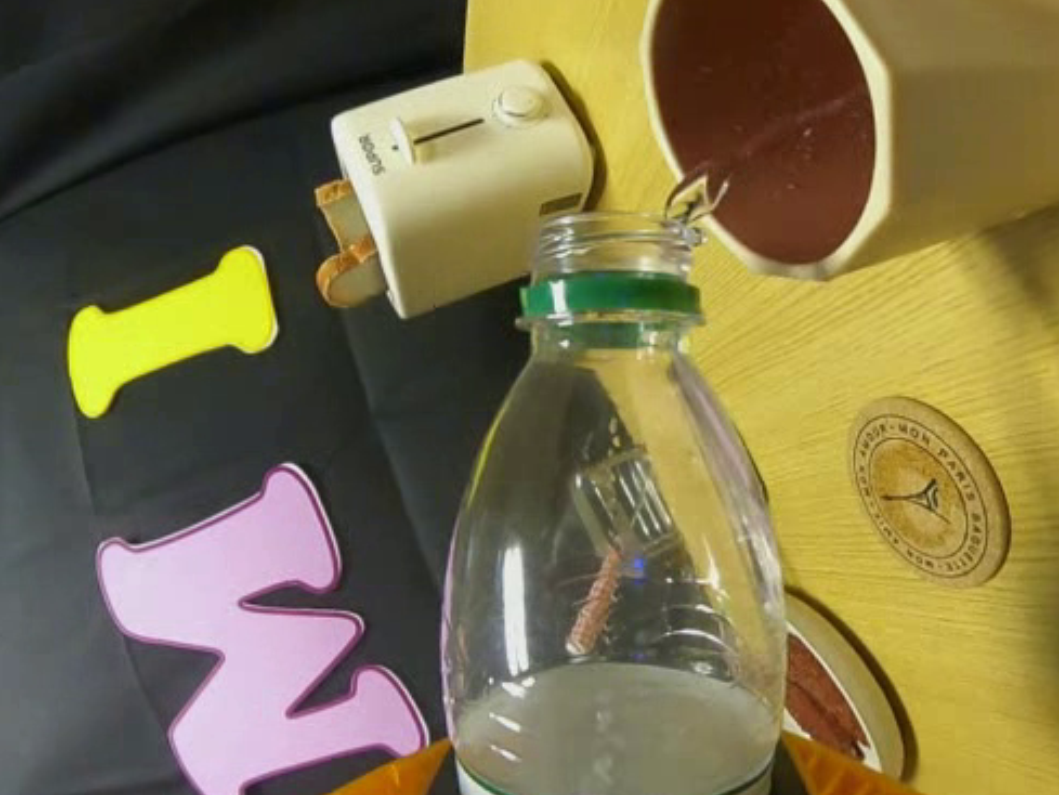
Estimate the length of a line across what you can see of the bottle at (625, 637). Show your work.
Physical span ~ 5.8 cm
Endpoints: (443, 633), (787, 641)
Span in pixels = sqrt((787 - 443)**2 + (641 - 633)**2) = 344 px
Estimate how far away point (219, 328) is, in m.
0.71
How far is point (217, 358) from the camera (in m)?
0.69
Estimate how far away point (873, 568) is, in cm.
37.0
